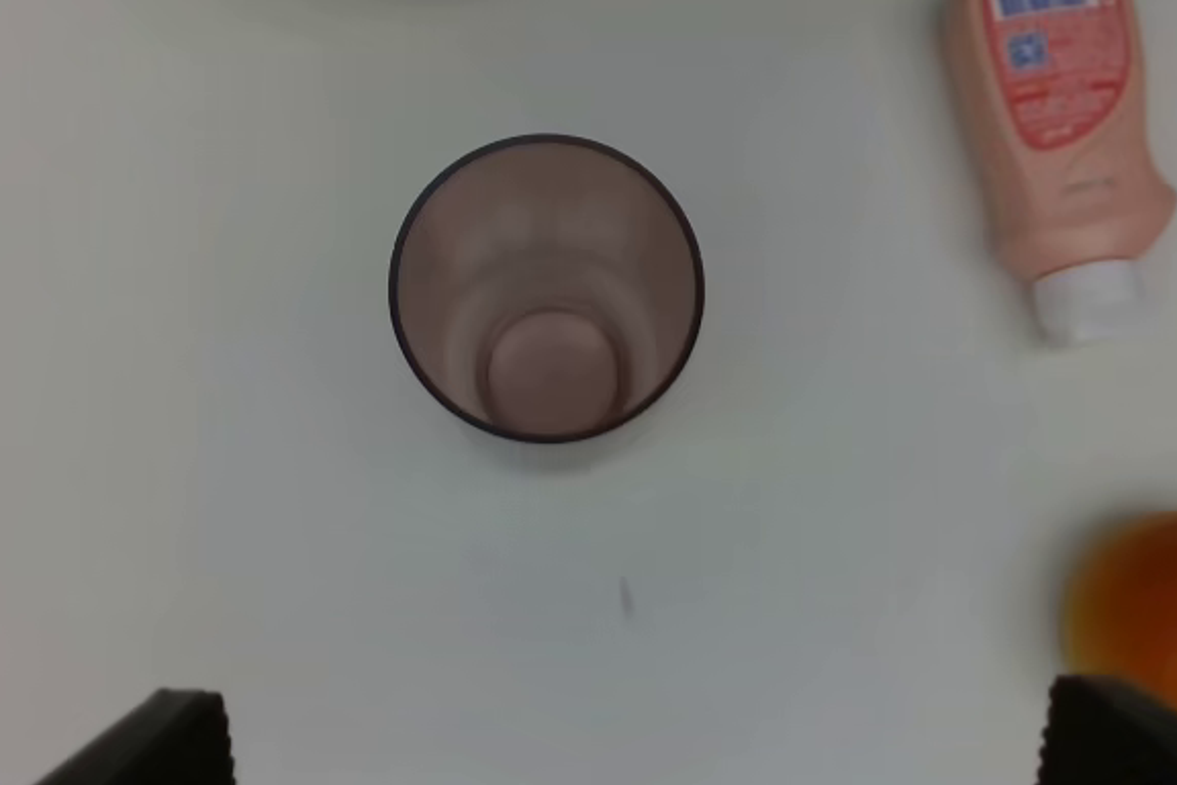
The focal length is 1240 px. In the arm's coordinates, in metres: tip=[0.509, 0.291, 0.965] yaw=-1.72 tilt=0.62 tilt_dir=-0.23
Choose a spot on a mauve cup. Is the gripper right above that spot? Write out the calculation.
Mauve cup: pixel (546, 270)
Where the gripper would land: (567, 699)
Offset right in the picture ≈ -0.006 m
Offset up in the picture ≈ 0.110 m
Picture right, in the arm's axes = (cos(yaw), sin(yaw)) = (cos(-1.72), sin(-1.72)) = (-0.149, -0.989)
Picture up, in the arm's axes = (-sin(yaw), cos(yaw)) = (0.989, -0.149)
Move = offset right × picture right + offset up × picture up = -0.006 × (-0.149, -0.989) + 0.110 × (0.989, -0.149) = (0.110, -0.010) m
New position = tip + move = (0.509, 0.291) + (0.110, -0.010) = (0.619, 0.281) m
Length of the move = √(0.110² + (-0.010)²) = 0.110 m
Lined up (within 0.02 m)? 0.110 ≥ 0.02, so no
